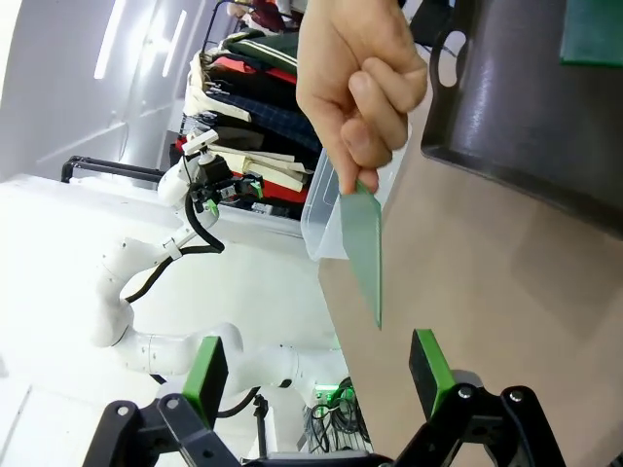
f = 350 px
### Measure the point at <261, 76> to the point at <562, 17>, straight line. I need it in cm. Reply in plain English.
The 3D distance between the point at <261, 76> and the point at <562, 17> comes to 154.5 cm.

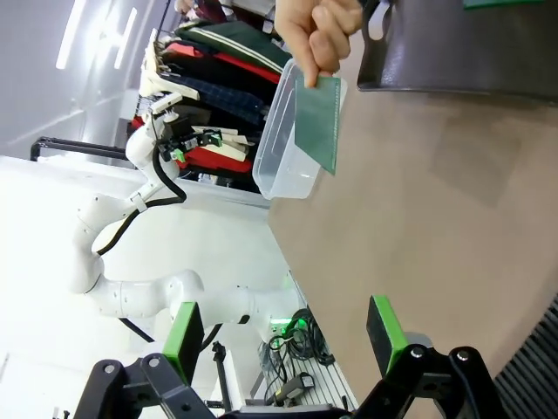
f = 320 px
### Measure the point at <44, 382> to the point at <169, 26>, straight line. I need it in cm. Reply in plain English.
The 3D distance between the point at <44, 382> and the point at <169, 26> comes to 530.9 cm.

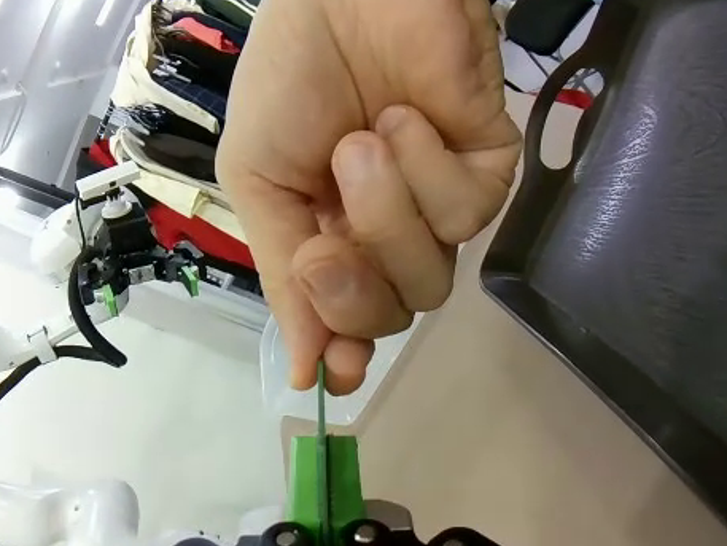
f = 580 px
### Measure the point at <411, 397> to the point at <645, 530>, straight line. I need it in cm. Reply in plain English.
The 3D distance between the point at <411, 397> and the point at <645, 530> comes to 31.9 cm.

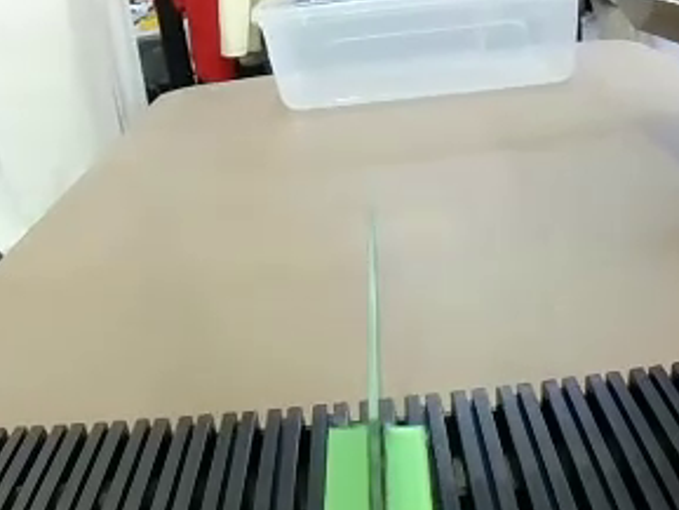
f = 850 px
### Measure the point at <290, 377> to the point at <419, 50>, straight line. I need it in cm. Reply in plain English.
The 3D distance between the point at <290, 377> and the point at <419, 50> comes to 51.3 cm.

